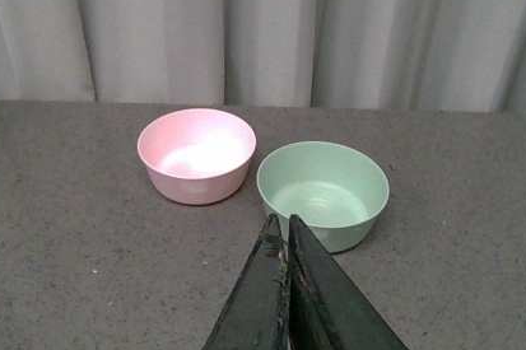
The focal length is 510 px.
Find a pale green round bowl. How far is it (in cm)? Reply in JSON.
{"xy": [327, 183], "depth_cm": 51.4}
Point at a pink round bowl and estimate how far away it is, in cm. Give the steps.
Location: (195, 152)
Endpoints: (140, 156), (250, 156)
Apparent size = 250 - 140 = 110 px
Real size: about 11.2 cm
Distance = focal length * real size / apparent size = 510 * 11.2 / 110 = 51.9 cm
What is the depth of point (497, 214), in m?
0.491
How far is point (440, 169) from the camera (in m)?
0.551
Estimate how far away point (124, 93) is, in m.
0.676
